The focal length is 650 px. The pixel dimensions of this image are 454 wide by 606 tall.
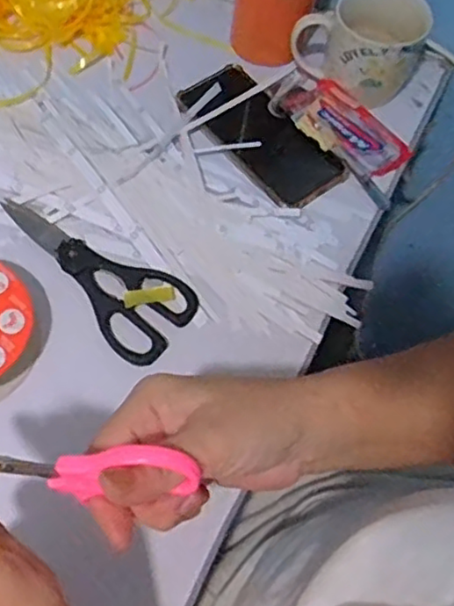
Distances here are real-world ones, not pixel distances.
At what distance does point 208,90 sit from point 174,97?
3.4 centimetres

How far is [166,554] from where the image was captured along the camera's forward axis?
465 millimetres

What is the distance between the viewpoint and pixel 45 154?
562 millimetres

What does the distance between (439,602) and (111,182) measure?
1.284 ft

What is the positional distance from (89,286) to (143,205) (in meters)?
0.09

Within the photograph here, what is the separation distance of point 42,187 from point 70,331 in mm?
136

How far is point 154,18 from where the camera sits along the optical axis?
66.8 cm

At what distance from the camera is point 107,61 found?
63.7cm

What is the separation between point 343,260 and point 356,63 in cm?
18.1

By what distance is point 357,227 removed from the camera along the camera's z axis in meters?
0.59

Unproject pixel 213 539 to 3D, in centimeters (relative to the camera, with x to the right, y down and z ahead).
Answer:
(-1.1, 16.0, 47.0)

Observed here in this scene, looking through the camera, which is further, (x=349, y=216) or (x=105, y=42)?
(x=105, y=42)

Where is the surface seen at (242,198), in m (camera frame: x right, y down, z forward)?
(0.013, -0.094, 0.576)

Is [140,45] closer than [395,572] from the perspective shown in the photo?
No

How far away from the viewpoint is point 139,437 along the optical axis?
322 mm

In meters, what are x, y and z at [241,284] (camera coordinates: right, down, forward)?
(0.010, -0.017, 0.543)

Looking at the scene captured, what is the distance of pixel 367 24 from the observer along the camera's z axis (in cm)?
64.1

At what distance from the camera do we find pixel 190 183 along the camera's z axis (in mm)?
566

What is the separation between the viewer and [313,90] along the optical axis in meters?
0.63

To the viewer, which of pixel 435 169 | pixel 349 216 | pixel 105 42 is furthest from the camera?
pixel 435 169

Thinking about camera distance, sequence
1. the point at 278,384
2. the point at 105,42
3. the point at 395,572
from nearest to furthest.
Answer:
the point at 395,572, the point at 278,384, the point at 105,42

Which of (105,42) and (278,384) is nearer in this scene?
(278,384)

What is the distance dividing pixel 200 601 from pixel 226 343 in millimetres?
197
